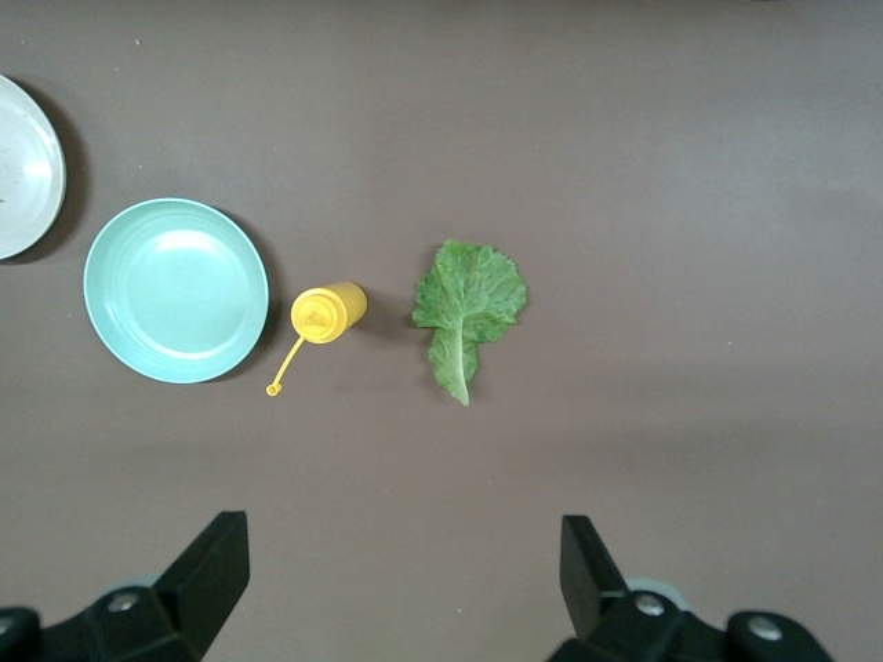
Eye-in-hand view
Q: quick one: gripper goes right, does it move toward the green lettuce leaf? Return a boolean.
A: true
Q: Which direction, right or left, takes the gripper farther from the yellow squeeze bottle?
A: right
